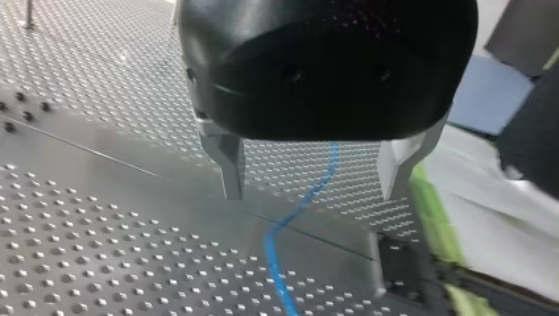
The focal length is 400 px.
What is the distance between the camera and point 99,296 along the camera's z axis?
298mm

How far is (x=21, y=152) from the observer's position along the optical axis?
394mm

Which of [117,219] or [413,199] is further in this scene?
[413,199]

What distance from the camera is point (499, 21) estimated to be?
5.115 feet

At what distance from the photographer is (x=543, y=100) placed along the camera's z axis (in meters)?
0.962

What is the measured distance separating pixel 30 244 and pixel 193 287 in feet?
0.426

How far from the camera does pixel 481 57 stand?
146.9 centimetres

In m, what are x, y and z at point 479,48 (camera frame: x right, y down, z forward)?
(0.790, -0.496, 1.628)

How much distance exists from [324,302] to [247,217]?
0.122 meters

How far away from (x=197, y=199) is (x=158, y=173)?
5.5 centimetres

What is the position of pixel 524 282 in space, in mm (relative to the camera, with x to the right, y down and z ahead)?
(321, 150, 537)

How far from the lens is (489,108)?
1202mm

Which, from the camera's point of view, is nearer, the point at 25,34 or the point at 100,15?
the point at 25,34

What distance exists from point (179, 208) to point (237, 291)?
11.3 cm

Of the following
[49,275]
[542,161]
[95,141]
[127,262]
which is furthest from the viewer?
[542,161]

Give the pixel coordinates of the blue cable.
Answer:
(297, 211)

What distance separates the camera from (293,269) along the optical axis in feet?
1.304

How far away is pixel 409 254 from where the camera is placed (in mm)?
485
